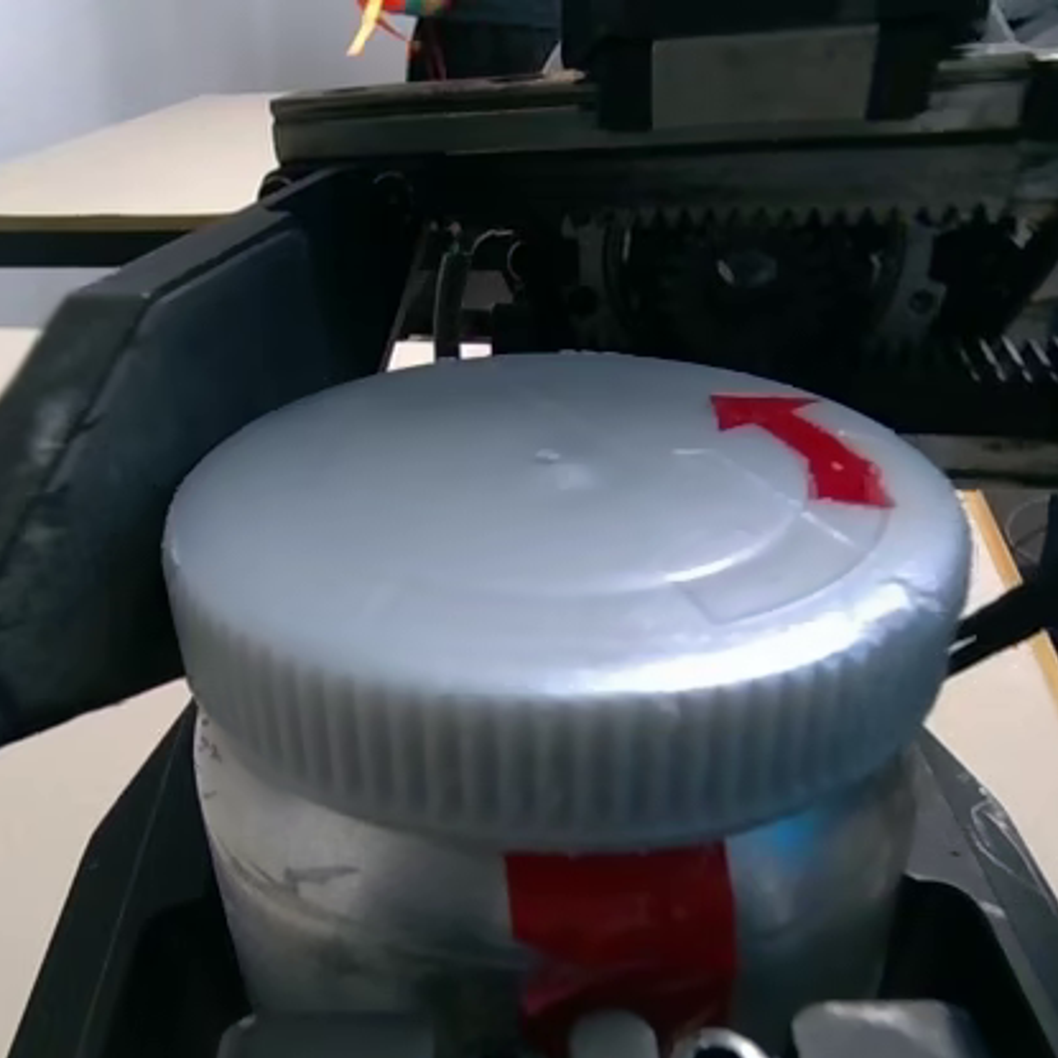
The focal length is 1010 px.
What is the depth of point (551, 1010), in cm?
7.2
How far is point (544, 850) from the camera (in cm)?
6.8
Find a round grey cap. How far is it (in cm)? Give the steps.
Location: (557, 600)
Edges: (174, 602), (962, 602)
Apparent size = 962 - 174 = 788 px
Actual size ≈ 5.8 cm
Depth = focal length * actual size / apparent size = 1010 * 5.8 / 788 = 7.4 cm
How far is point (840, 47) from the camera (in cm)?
10.6
